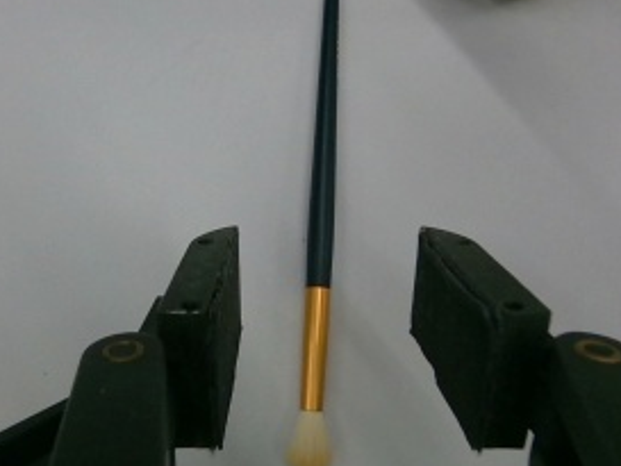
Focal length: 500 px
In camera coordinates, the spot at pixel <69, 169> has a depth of 15 centimeters.
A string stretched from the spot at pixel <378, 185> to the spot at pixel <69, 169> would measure 10 centimeters.
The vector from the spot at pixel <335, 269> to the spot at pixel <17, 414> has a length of 10 centimeters.
